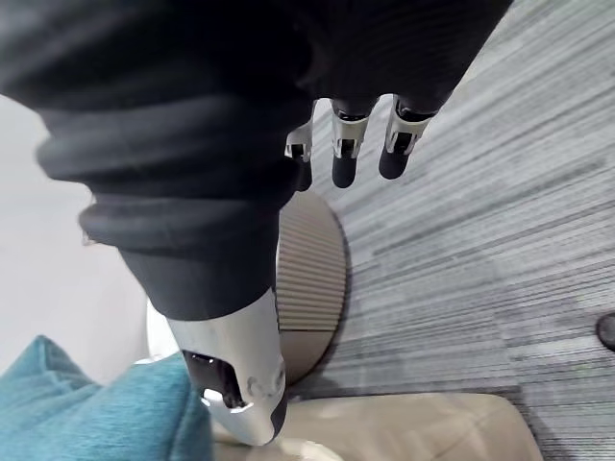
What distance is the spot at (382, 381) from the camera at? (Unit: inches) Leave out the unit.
25.0
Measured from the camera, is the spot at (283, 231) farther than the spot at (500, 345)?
yes
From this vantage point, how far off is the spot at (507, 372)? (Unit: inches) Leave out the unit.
19.4
